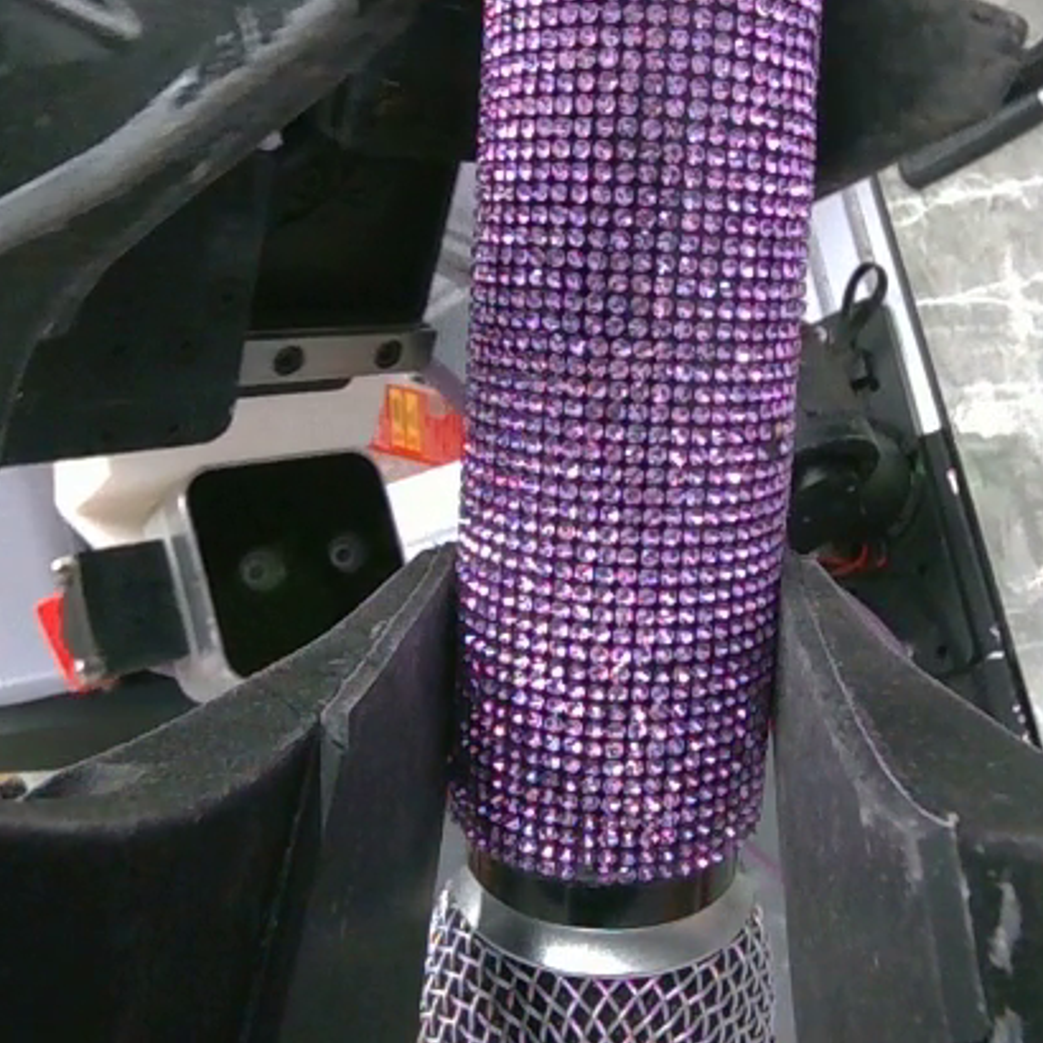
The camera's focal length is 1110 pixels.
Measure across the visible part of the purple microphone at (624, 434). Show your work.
True size ≈ 3.6 cm
Endpoints: (468, 426), (788, 443)
Size in pixels = √((788 - 468)² + (443 - 426)²) = 320 px
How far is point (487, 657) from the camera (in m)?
0.123
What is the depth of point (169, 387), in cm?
16.7
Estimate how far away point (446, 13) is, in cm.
16.2
